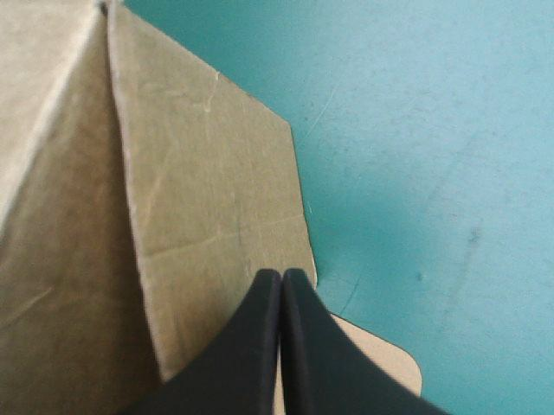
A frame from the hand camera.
Depth to the surface at (325, 36), please.
(a) 3.8 inches
(b) 6.3 inches
(c) 17.2 inches
(d) 10.4 inches
(d) 10.4 inches
Looking at this photo, what's the depth of the surface at (357, 215)?
(a) 10.3 inches
(b) 18.9 inches
(a) 10.3 inches
Which sits in front relative to the camera, the surface at (275, 318) or the surface at (404, 35)?
(a) the surface at (275, 318)
(b) the surface at (404, 35)
(a) the surface at (275, 318)
Need depth of the surface at (551, 80) from the camera.
(a) 51.5 inches
(b) 9.3 inches
(c) 29.1 inches
(d) 16.5 inches
(b) 9.3 inches
